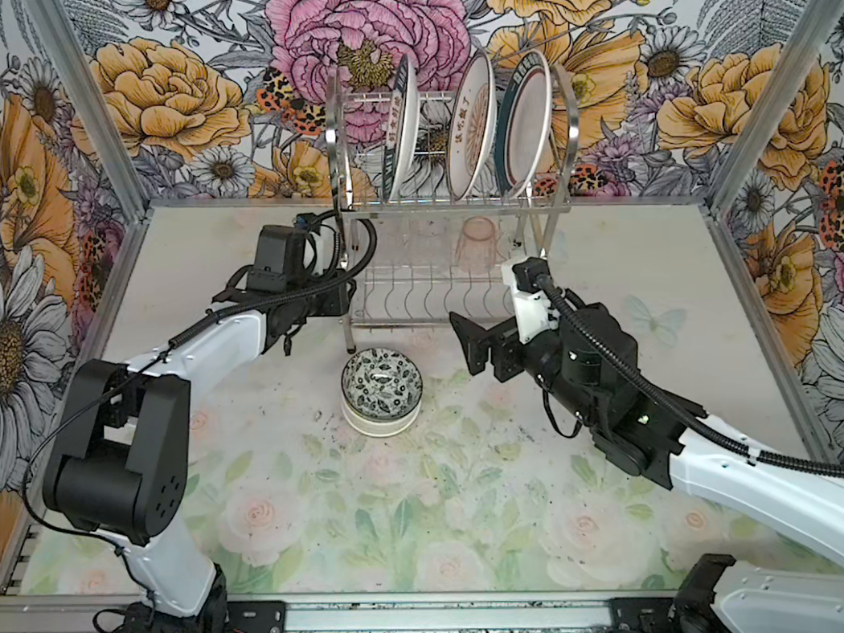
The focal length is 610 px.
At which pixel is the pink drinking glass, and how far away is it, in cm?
(475, 246), 102.6 cm
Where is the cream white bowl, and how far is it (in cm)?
(395, 426), 85.4 cm
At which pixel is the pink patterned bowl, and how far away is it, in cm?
(379, 382), 92.4 cm
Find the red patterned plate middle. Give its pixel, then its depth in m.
(466, 118), 0.902 m
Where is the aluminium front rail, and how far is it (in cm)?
(328, 632), 76.6 cm
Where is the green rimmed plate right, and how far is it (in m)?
(526, 117), 0.906 m
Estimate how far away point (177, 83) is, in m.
1.079
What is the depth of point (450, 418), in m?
0.943
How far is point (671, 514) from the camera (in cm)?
84.8
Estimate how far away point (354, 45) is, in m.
1.027
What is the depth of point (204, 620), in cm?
65.4
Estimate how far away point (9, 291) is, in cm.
87.9
